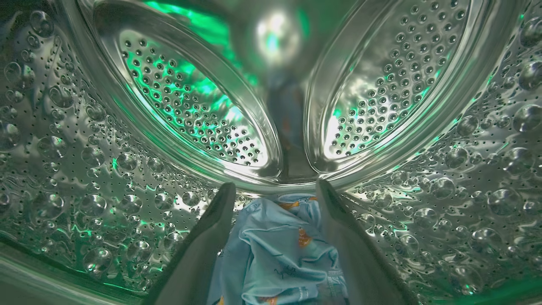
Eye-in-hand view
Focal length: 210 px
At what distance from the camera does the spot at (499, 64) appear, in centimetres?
19.8 centimetres.
